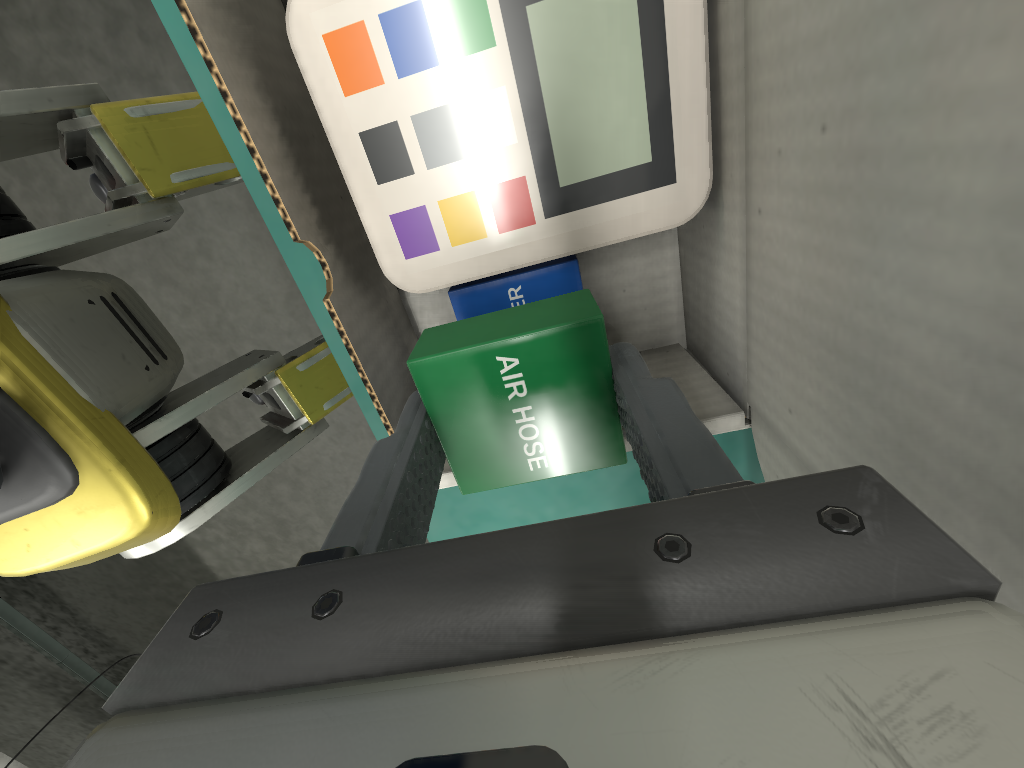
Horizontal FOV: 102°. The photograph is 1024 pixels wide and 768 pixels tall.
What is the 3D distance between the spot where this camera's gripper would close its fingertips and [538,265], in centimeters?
7.2

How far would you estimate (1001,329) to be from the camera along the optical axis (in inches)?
2.66

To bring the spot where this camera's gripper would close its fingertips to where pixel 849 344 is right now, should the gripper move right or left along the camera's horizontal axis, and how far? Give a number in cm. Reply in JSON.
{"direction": "right", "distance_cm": 8.0}

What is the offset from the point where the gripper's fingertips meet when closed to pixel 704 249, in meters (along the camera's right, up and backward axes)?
(0.080, 0.061, -0.030)

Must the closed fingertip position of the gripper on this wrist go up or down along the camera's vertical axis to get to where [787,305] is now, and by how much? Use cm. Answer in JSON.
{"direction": "up", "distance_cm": 2.6}

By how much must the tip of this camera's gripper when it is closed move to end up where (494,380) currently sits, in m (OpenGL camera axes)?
(-0.010, 0.003, 0.023)

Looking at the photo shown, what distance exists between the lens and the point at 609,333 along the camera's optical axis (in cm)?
24.1

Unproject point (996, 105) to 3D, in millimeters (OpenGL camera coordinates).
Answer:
(71, 41, -61)

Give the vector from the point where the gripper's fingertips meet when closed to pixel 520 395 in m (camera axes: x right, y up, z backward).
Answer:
(-0.002, -0.001, 0.021)

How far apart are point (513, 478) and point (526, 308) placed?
0.195 ft

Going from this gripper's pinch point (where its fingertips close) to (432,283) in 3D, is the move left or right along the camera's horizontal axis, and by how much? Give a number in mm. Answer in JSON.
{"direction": "left", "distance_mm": 37}

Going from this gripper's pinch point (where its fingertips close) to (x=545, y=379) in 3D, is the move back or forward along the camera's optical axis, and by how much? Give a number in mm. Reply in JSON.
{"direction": "back", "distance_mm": 23}

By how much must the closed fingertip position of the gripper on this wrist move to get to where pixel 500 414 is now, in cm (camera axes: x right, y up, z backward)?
(-0.8, -0.8, 1.7)

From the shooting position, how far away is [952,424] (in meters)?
0.080

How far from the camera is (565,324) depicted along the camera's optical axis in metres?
0.121

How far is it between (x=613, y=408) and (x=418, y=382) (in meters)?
0.062

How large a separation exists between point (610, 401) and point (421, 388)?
60 mm

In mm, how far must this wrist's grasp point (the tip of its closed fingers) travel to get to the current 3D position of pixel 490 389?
24

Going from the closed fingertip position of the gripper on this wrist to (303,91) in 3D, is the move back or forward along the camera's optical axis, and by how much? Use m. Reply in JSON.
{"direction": "forward", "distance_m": 0.022}

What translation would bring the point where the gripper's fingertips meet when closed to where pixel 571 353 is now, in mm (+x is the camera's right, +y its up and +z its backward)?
(13, 11, 28)
